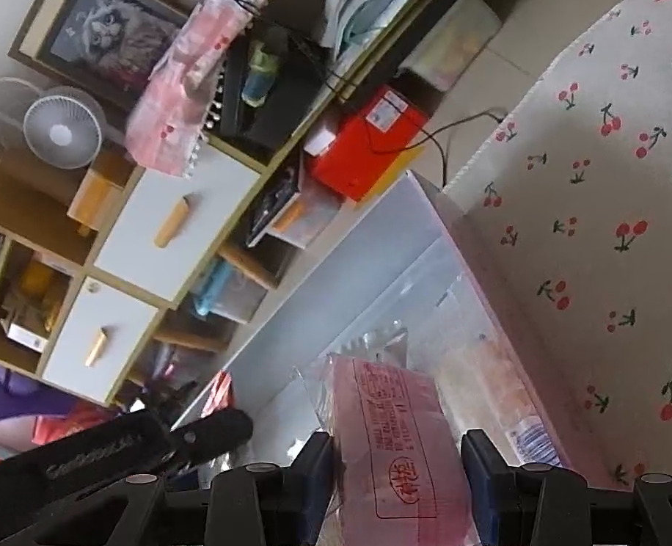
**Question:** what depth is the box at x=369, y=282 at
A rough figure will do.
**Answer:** 0.31 m

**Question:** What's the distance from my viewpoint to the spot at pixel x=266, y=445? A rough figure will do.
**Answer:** 0.34 m

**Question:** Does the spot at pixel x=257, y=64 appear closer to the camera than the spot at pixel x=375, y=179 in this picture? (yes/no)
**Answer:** yes

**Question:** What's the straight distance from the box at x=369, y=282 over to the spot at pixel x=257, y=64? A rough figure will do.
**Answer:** 0.69 m

